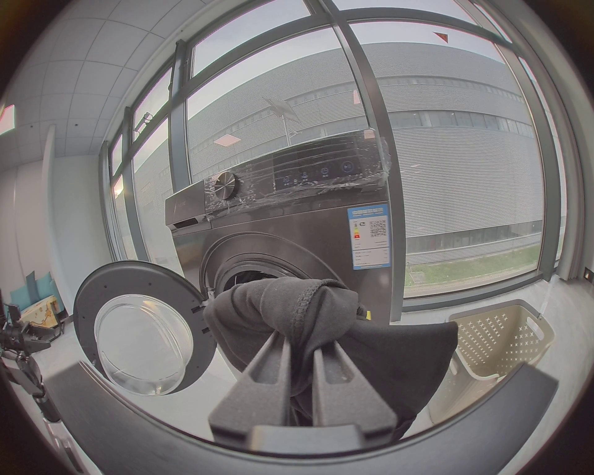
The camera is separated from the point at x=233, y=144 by 103 centimeters.
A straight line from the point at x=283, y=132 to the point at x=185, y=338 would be 112 centimeters long.
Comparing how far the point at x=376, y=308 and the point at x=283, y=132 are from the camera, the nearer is the point at x=376, y=308.
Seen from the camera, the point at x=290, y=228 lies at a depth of 30 centimeters.
